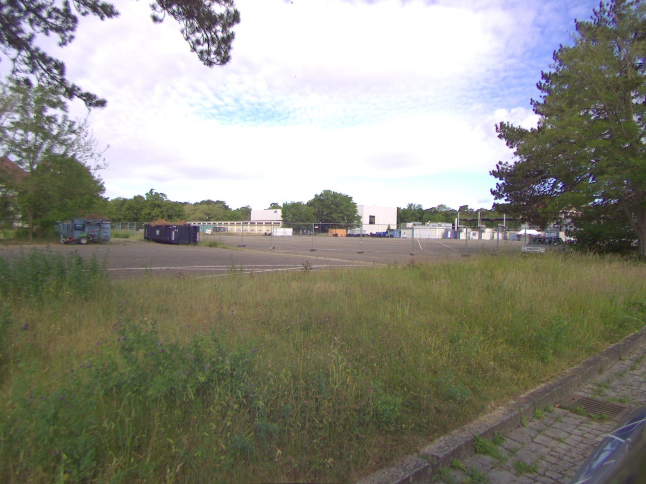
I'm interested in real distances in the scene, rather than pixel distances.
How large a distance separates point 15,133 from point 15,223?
6.78 meters

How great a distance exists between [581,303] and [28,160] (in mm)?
29072

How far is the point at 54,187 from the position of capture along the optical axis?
22433mm

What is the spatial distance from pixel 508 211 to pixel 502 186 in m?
1.93

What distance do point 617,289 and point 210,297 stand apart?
7559 millimetres

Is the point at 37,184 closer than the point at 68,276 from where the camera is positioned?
No

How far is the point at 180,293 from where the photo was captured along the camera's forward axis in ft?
21.4

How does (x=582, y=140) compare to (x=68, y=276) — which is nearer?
(x=68, y=276)

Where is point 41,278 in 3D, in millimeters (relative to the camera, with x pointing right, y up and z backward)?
(-3637, -452, -4971)

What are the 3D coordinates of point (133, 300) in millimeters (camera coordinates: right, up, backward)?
(-2682, -803, -5527)

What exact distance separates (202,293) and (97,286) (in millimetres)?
1644

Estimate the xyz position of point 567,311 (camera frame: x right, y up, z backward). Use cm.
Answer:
(394, -108, -675)

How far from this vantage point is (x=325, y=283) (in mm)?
8107

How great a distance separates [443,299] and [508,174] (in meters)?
28.8

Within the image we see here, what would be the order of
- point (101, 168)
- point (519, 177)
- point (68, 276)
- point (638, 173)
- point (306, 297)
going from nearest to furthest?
point (68, 276) → point (306, 297) → point (638, 173) → point (101, 168) → point (519, 177)

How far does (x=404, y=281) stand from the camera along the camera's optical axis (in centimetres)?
904

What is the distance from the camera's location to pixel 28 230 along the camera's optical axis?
78.1 ft

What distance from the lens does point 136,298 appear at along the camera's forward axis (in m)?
5.81

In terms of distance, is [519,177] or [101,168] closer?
[101,168]

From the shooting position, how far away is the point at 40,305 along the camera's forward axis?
4857mm

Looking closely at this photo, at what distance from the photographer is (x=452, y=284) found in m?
8.86

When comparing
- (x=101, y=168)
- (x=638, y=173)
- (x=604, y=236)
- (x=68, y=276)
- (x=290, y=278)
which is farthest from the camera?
(x=101, y=168)

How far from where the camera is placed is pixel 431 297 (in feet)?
24.5
